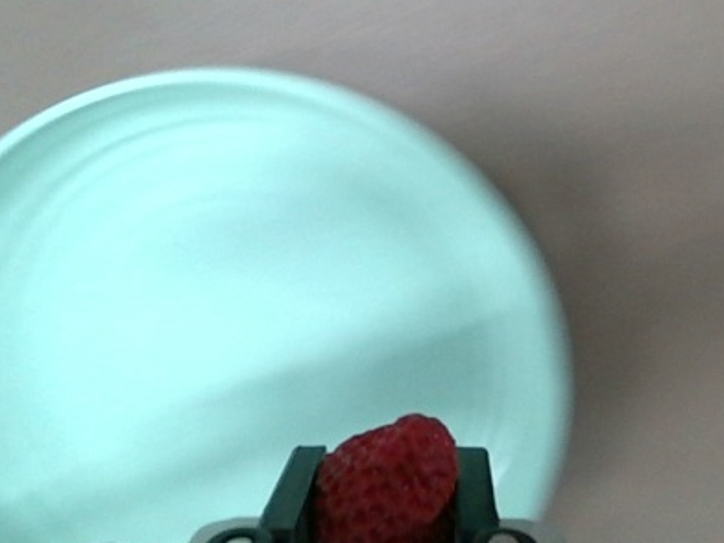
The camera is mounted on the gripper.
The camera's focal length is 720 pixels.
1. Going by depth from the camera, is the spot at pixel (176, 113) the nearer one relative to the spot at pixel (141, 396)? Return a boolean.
true
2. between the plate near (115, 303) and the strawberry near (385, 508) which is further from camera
the plate
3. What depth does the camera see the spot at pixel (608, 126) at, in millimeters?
215 mm
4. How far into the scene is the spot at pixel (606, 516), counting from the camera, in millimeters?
250 mm
